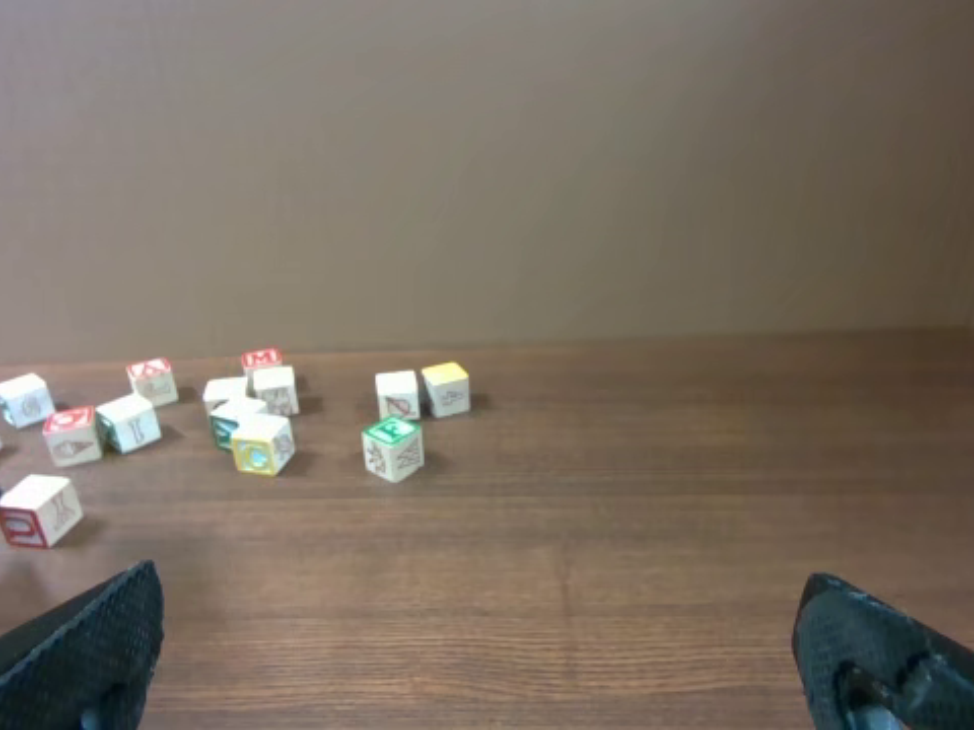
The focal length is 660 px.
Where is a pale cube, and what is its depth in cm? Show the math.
Pixel: (72, 439)
Endpoints: (66, 412), (77, 464)
Size in the image = √((77 − 66)² + (464 − 412)²) = 53 px
Actual size ≈ 3.8 cm
Depth = focal length × actual size ÷ size in the image = 660 × 3.8 ÷ 53 = 47.3 cm
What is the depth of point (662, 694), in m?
0.291
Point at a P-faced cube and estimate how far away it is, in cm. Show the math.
Pixel: (41, 509)
Endpoints: (22, 479), (54, 543)
Size in the image = √((54 − 22)² + (543 − 479)²) = 72 px
Actual size ≈ 4.3 cm
Depth = focal length × actual size ÷ size in the image = 660 × 4.3 ÷ 72 = 39.4 cm
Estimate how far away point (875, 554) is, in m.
0.366
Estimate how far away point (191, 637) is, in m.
0.325
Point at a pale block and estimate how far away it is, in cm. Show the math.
Pixel: (23, 394)
Endpoints: (17, 377), (32, 423)
Size in the image = √((32 − 17)² + (423 − 377)²) = 48 px
Actual size ≈ 3.9 cm
Depth = focal length × actual size ÷ size in the image = 660 × 3.9 ÷ 48 = 53.6 cm
